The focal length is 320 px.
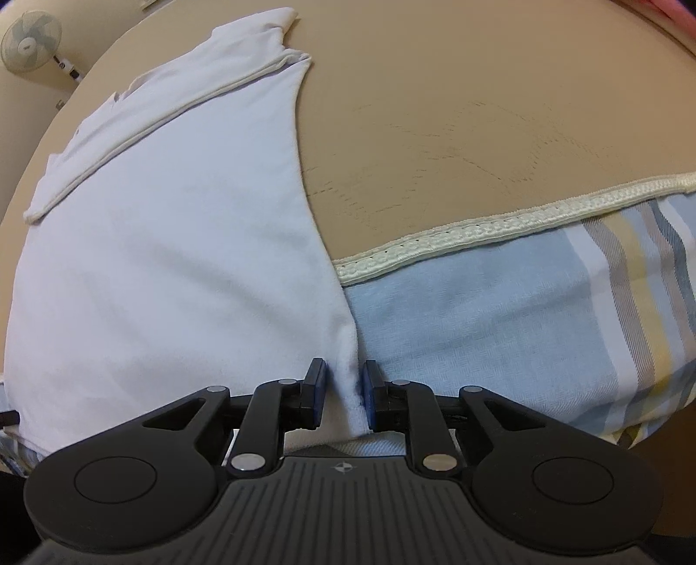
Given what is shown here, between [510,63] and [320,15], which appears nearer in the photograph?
[510,63]

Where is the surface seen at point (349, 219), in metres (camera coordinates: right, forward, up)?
(0.001, 0.186, 0.044)

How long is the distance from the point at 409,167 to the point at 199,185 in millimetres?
156

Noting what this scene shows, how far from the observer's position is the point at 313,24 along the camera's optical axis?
0.294 m

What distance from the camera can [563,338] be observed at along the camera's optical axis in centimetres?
14.0

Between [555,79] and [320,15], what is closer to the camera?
[555,79]

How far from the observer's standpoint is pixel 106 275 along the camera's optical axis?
0.222 m

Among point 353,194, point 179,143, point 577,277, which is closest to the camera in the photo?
point 577,277

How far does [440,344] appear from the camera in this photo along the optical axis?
0.516ft

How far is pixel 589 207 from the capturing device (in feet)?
0.496

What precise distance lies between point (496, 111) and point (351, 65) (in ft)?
0.454

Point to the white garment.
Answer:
(165, 244)

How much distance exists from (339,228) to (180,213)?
0.420 feet

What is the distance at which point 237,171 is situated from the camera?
0.218 meters

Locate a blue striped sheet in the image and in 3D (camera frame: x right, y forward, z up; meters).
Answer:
[522, 313], at (0.088, 0.147, -0.009)

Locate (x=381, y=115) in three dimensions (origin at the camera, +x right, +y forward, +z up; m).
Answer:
(0.025, 0.213, 0.131)

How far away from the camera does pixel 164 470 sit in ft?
0.163

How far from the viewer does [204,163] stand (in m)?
0.231

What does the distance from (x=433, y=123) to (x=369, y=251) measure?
111mm
